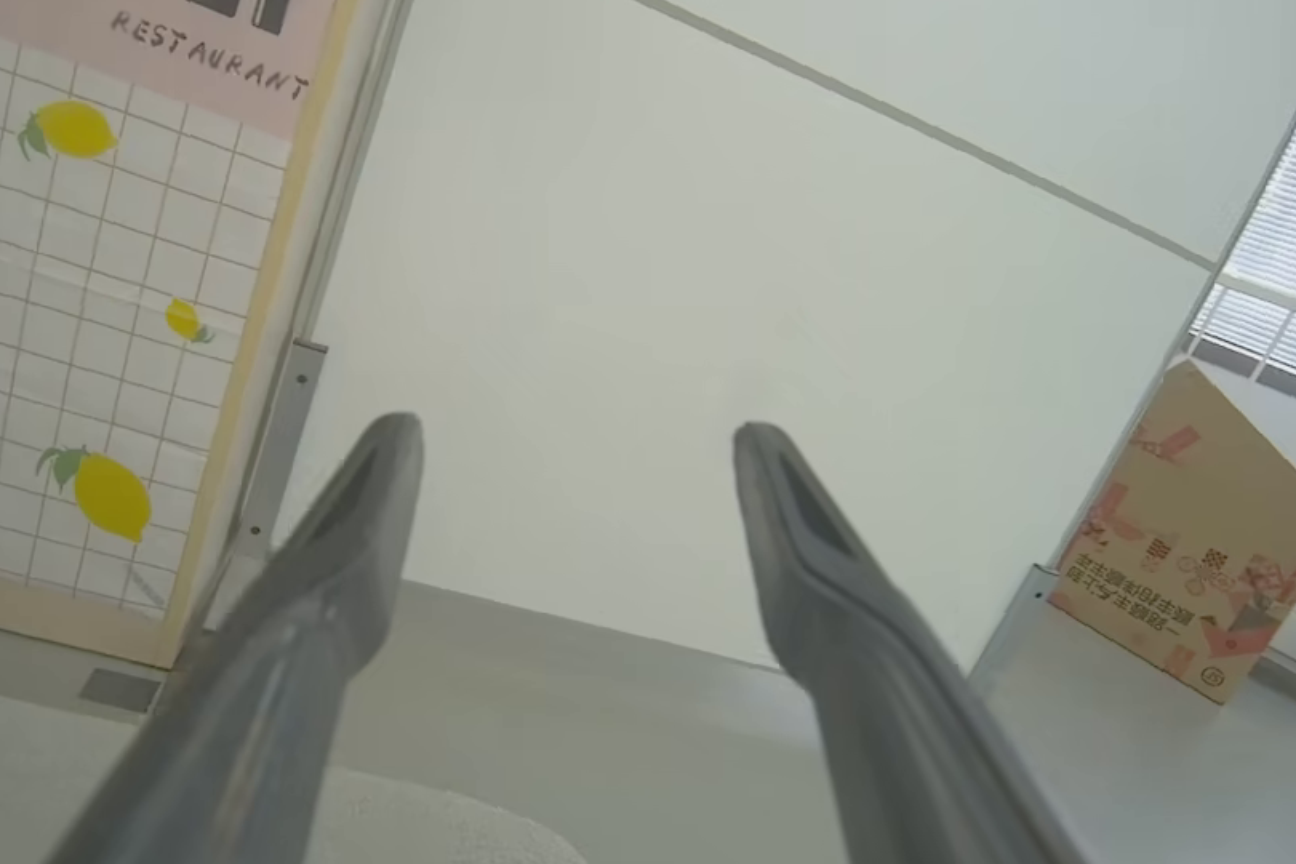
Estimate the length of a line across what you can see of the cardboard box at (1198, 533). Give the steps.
Actual size ≈ 62.8 cm
Endpoints: (1097, 632), (1282, 453)
Size in the image = sqrt((1282 - 1097)^2 + (632 - 453)^2) = 257 px
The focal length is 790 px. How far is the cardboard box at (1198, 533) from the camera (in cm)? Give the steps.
Distance = focal length * actual size / size in the image = 790 * 62.8 / 257 = 193.0 cm
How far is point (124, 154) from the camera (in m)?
0.738
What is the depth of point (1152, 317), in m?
1.115
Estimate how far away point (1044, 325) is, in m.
1.099
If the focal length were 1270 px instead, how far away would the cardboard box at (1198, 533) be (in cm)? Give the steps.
Distance = focal length * actual size / size in the image = 1270 * 62.8 / 257 = 310.3 cm
